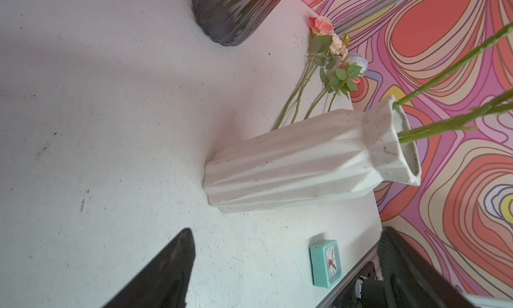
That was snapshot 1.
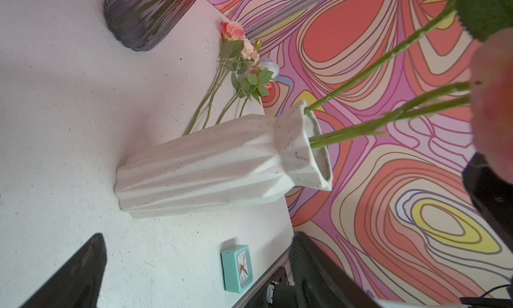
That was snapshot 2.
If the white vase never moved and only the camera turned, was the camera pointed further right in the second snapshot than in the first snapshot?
Yes

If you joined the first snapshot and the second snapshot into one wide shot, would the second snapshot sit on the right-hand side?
Yes

